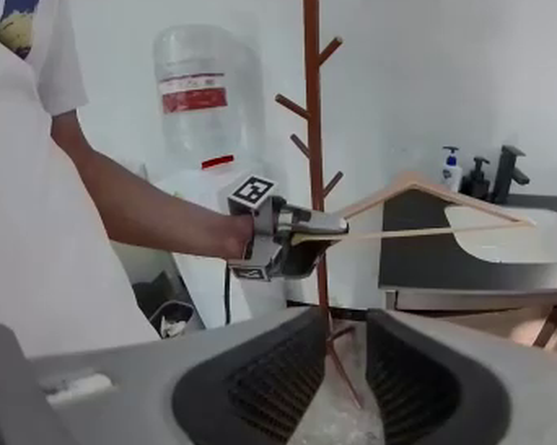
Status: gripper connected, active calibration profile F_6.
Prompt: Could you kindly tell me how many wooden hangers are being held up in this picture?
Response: There is one wooden hanger being held up.

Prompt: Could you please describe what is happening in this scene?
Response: A person in a white shirt is reaching out with a device bearing black-and-white square markers on their hand, and a wooden hanger is held at its end. Behind it are a brown wooden stand with pegs, a large clear water bottle on a dispenser, and a dark counter with a white sink. The dark jaws of a gripper show at the bottom of the view.

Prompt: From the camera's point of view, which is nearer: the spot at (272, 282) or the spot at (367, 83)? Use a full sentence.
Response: Comparing the spot at (272, 282) and the spot at (367, 83), the smaller distance from the camera belongs to the spot at (367, 83).

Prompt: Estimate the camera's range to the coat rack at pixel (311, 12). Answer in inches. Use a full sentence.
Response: The coat rack at pixel (311, 12) has a depth from the camera of 15.7 inches.

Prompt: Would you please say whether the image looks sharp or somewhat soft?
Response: The image looks somewhat soft, with limited fine detail.

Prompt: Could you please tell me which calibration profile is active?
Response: Profile F_6.

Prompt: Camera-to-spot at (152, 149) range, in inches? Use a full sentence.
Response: Measured from the camera, the spot at (152, 149) is 44.5 inches away.

